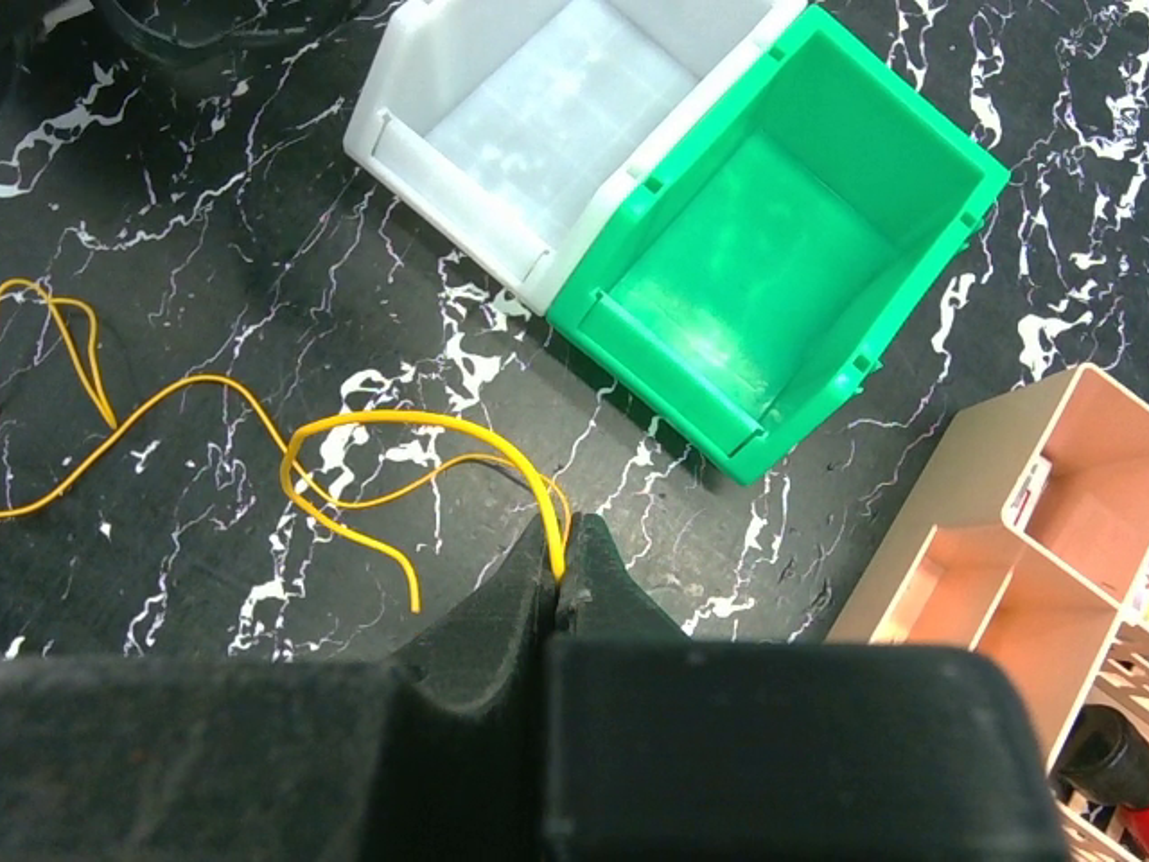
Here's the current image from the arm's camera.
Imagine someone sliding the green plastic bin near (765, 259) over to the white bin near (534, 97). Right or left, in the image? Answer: Left.
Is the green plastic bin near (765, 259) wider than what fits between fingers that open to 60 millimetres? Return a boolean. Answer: True
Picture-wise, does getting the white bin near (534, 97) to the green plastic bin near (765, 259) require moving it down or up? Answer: Down.
